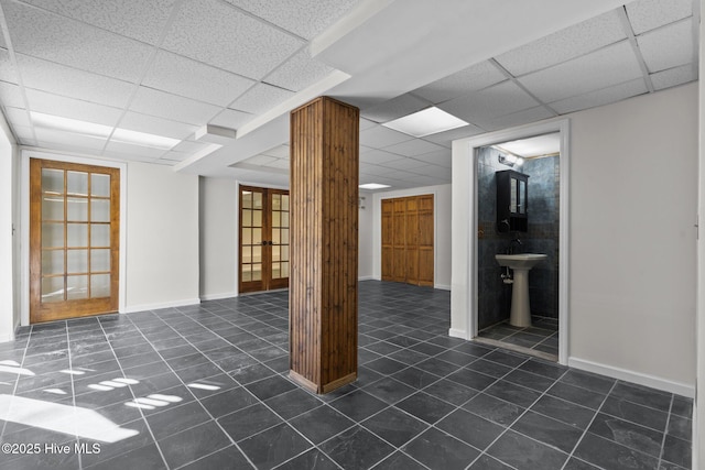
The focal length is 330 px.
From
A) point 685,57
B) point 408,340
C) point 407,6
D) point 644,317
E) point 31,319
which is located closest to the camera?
point 407,6

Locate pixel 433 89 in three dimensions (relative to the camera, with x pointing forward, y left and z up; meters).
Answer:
(2.82, -0.69, 1.24)

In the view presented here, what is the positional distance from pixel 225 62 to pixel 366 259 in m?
7.86

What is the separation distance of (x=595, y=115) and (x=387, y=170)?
136 inches

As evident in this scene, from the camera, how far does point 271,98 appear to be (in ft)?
10.1

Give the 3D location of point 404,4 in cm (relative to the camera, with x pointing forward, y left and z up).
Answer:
(170, -27, 118)

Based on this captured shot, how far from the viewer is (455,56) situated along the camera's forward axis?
7.00ft

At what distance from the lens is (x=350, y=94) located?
108 inches

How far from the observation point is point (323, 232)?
9.07 ft

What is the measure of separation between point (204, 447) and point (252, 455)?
1.09ft

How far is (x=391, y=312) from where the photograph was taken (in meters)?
5.69

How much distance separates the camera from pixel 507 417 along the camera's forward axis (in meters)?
2.38

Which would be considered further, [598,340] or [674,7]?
[598,340]

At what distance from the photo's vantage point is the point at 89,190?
5359 millimetres

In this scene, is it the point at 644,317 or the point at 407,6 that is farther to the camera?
the point at 644,317

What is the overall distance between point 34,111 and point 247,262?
451cm

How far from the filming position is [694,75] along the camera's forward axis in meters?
2.54

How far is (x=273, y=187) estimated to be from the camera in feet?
25.5

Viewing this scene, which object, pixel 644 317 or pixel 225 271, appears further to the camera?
pixel 225 271

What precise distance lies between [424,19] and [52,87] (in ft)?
10.3

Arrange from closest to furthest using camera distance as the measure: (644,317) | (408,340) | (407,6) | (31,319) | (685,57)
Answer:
(407,6), (685,57), (644,317), (408,340), (31,319)

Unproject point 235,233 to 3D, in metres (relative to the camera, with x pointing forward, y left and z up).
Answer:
(7.19, 2.54, 0.02)

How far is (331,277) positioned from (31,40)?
8.47ft
